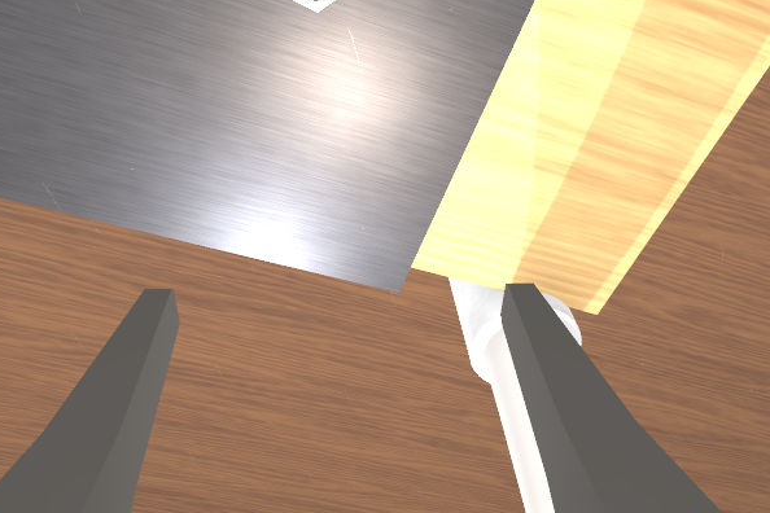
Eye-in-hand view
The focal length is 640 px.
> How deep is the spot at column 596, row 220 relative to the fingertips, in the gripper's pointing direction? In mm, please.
around 295mm
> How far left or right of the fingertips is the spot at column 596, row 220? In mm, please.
190mm to the right
